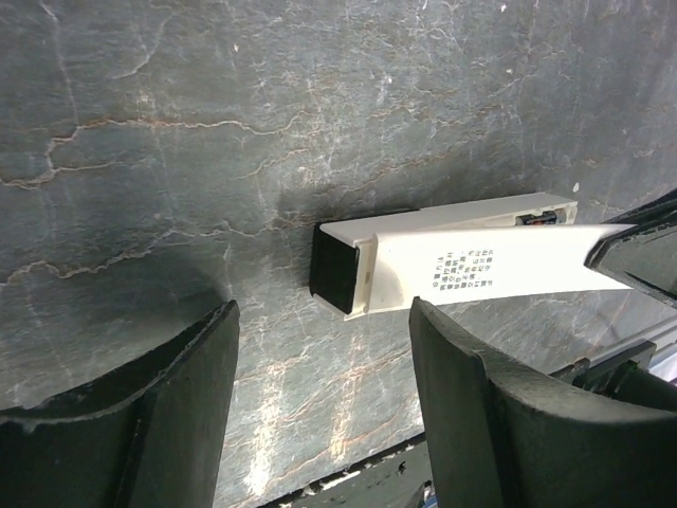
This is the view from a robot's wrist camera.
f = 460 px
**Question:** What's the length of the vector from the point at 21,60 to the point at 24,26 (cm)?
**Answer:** 0.7 cm

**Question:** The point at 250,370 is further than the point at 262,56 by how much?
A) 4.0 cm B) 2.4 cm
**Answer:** A

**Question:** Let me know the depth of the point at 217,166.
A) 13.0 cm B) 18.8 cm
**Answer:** A

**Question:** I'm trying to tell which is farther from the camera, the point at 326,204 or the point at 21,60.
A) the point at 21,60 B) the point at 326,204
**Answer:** B

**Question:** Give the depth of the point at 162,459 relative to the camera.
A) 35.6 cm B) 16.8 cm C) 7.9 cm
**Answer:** C

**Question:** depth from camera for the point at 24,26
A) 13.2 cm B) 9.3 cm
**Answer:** B

